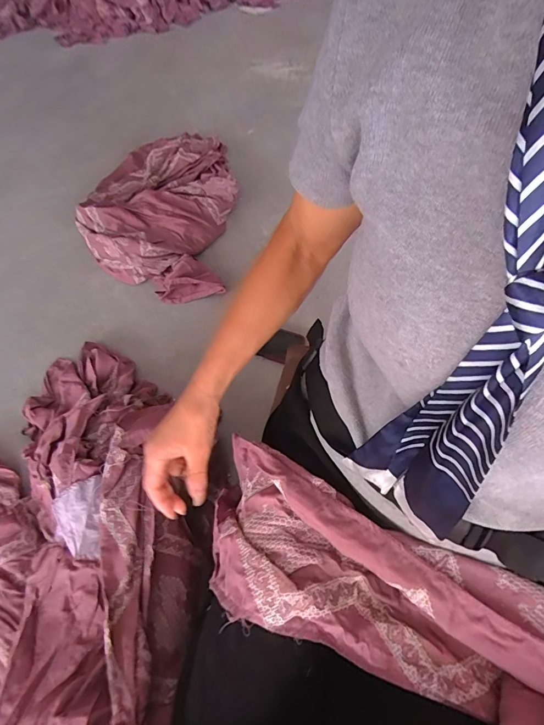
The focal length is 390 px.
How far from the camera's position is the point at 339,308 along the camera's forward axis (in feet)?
1.242

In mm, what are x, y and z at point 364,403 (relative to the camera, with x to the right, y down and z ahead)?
(81, 36, 341)

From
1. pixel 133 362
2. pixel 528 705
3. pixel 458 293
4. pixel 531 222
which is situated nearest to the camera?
pixel 531 222

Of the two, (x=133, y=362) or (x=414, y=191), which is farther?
(x=133, y=362)

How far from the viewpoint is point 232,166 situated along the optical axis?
46.72 inches

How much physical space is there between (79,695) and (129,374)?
0.521 m

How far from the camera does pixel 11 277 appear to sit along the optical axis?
3.266ft

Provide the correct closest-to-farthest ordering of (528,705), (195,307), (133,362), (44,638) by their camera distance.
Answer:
1. (528,705)
2. (44,638)
3. (133,362)
4. (195,307)

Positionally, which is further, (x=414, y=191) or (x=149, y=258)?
(x=149, y=258)

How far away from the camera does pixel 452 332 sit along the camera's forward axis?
0.200m

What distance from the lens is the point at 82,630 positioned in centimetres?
50.7

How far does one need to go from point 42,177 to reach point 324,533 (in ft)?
4.055

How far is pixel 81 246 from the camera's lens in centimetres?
101.5

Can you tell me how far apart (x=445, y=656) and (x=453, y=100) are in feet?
1.331

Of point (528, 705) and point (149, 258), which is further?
point (149, 258)

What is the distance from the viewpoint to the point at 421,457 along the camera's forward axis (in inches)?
10.92

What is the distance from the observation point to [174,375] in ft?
2.818

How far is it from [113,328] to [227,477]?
445 millimetres

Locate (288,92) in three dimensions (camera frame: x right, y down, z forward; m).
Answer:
(0.060, -0.991, 1.416)

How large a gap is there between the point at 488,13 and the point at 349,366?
0.255m

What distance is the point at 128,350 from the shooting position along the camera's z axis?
0.858 metres

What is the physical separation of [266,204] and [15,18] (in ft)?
5.518

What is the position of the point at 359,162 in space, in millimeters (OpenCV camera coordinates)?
(47, -106, 205)
